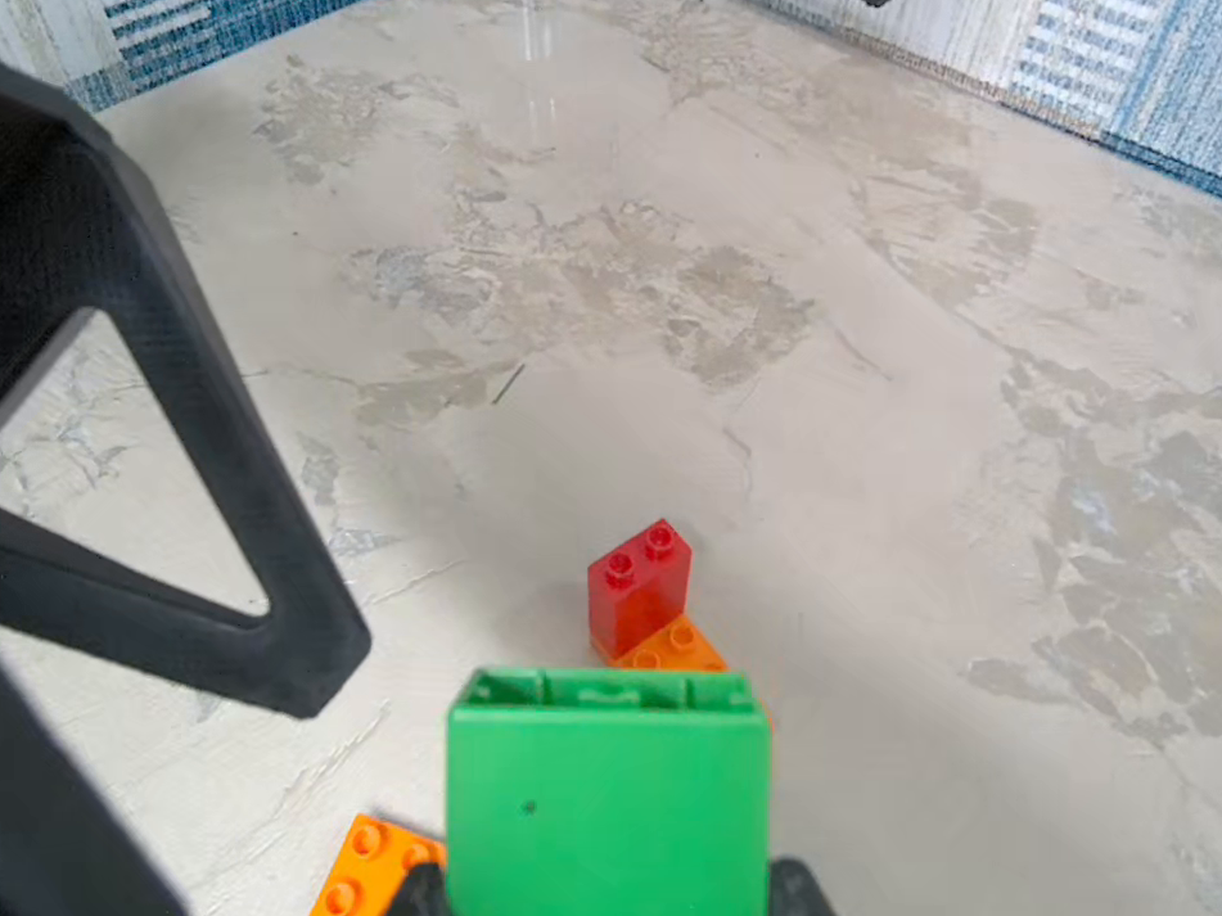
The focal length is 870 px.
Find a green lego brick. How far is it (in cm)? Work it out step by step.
Position in the image: (605, 770)
Opposite edges: (450, 901), (766, 905)
Size in pixels = sqrt((766 - 450)**2 + (905 - 901)**2) = 316 px
True size ~ 3.3 cm
Distance = focal length * true size / size in pixels = 870 * 3.3 / 316 = 9.1 cm
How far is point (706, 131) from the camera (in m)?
0.530
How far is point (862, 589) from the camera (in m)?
0.332
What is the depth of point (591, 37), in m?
0.601
